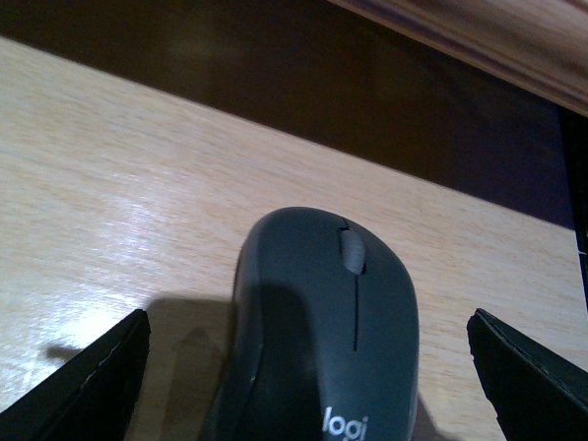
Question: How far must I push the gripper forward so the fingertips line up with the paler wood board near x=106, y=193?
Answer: 1.6 in.

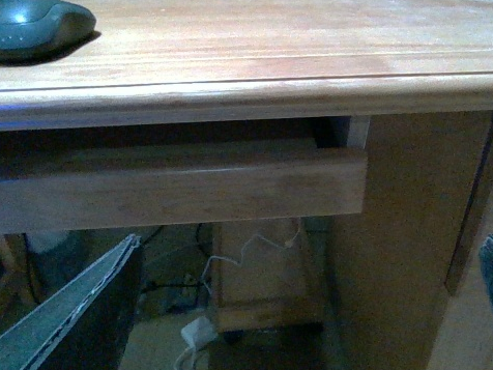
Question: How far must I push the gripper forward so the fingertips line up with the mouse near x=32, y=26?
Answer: 8.1 in.

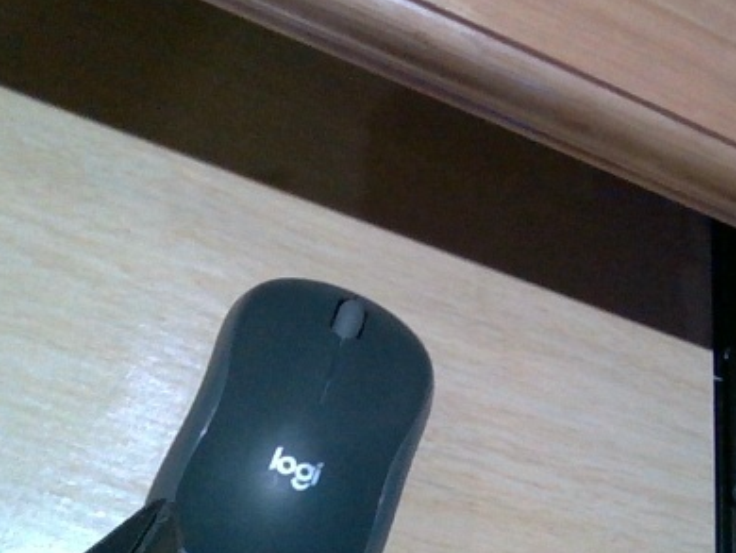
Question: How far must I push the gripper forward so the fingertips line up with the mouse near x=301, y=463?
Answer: 2.1 in.

